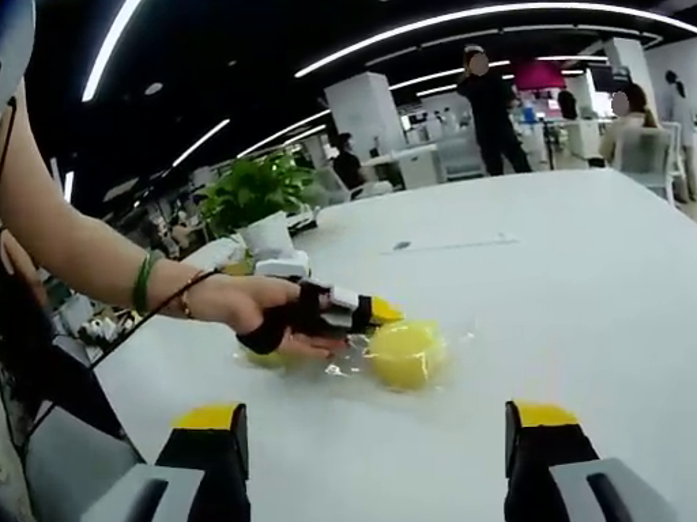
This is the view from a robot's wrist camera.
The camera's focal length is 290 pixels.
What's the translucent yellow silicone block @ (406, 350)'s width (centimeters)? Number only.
7.9

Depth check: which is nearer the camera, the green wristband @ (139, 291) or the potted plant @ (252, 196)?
green wristband

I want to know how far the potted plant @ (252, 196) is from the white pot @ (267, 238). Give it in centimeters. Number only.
14.4

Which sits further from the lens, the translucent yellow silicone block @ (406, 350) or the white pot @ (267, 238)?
white pot

